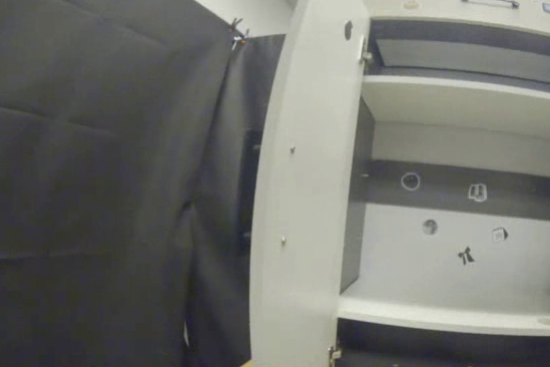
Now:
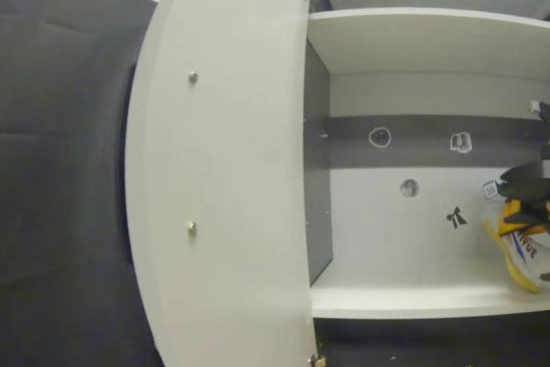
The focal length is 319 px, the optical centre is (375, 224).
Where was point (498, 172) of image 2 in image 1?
[506, 221]
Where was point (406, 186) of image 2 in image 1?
[427, 224]
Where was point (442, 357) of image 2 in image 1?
[434, 366]
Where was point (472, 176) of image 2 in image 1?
[483, 222]
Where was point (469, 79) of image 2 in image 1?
[492, 136]
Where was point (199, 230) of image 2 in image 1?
[287, 243]
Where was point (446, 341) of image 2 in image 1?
[442, 357]
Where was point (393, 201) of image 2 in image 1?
[415, 235]
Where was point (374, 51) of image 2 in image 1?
[413, 109]
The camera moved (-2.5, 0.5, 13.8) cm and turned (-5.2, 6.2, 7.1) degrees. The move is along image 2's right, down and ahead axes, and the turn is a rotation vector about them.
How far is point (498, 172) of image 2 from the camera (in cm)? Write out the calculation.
Match in image 1: (506, 221)
Lens distortion: too large to triangulate
Depth ≈ 64.9 cm
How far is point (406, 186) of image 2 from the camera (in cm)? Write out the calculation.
Match in image 1: (427, 224)
Lens distortion: too large to triangulate
Depth ≈ 65.5 cm
